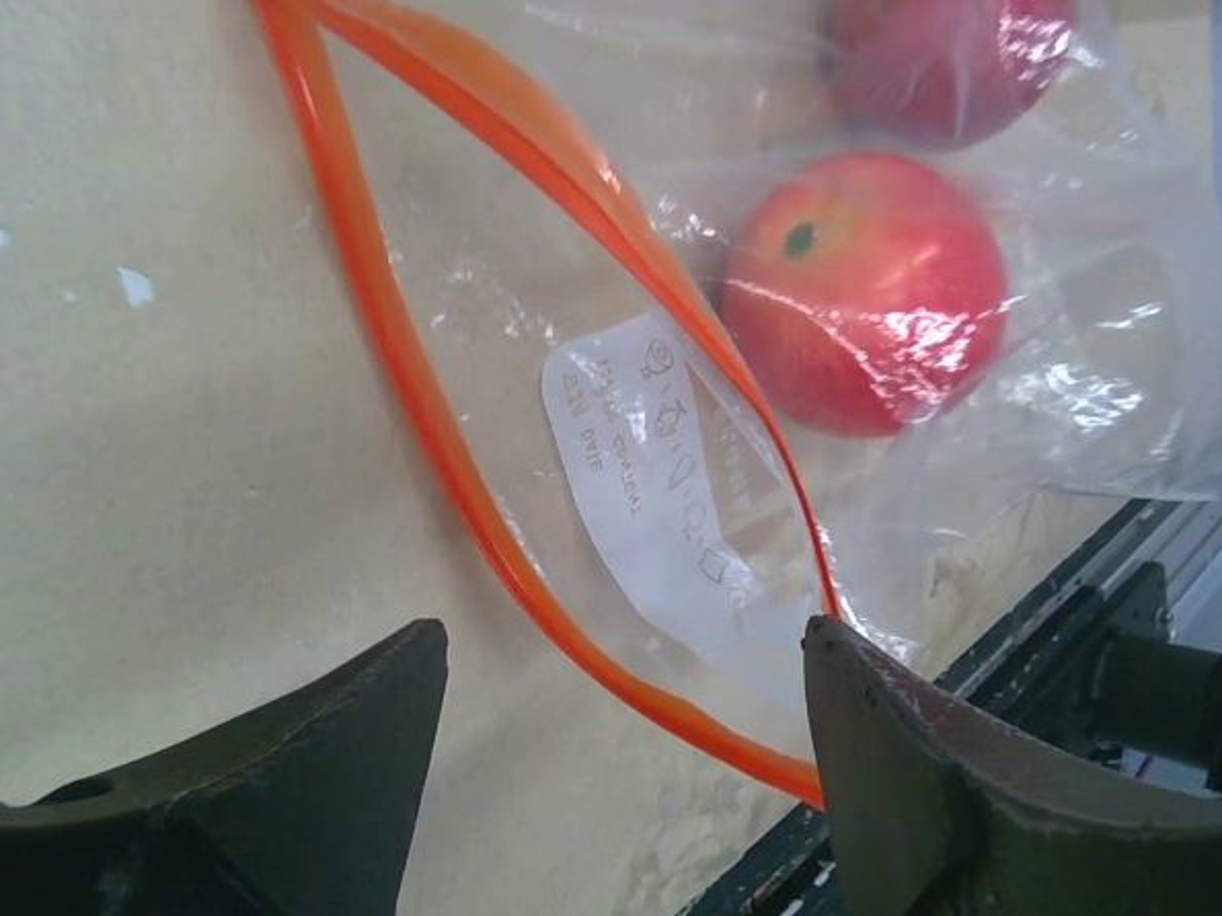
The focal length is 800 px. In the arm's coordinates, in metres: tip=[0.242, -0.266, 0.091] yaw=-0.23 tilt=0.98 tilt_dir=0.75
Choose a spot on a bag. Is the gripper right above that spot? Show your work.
Bag: pixel (678, 498)
Spot straight below the gripper: (447, 581)
Offset right in the picture ≈ 0.078 m
Offset up in the picture ≈ 0.018 m
Picture right, in the arm's axes = (cos(yaw), sin(yaw)) = (cos(-0.23), sin(-0.23)) = (0.974, -0.228)
Picture up, in the arm's axes = (-sin(yaw), cos(yaw)) = (0.228, 0.974)
Move = offset right × picture right + offset up × picture up = 0.078 × (0.974, -0.228) + 0.018 × (0.228, 0.974) = (0.080, 0.000) m
Target = tip + move = (0.242, -0.266) + (0.080, 0.000) = (0.322, -0.266) m
Distance to move = √(0.080² + 0.000²) = 0.080 m
Lined up (within 0.02 m)? 0.080 ≥ 0.02, so no
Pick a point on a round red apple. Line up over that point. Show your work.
Round red apple: pixel (865, 288)
Spot straight below the gripper: (447, 581)
Offset right in the picture ≈ 0.087 m
Offset up in the picture ≈ 0.076 m
Picture right, in the arm's axes = (cos(yaw), sin(yaw)) = (cos(-0.23), sin(-0.23)) = (0.974, -0.228)
Picture up, in the arm's axes = (-sin(yaw), cos(yaw)) = (0.228, 0.974)
Move = offset right × picture right + offset up × picture up = 0.087 × (0.974, -0.228) + 0.076 × (0.228, 0.974) = (0.102, 0.054) m
Target = tip + move = (0.242, -0.266) + (0.102, 0.054) = (0.344, -0.212) m
Distance to move = √(0.102² + 0.054²) = 0.115 m
Lined up already (within 0.02 m)? 0.115 ≥ 0.02, so no
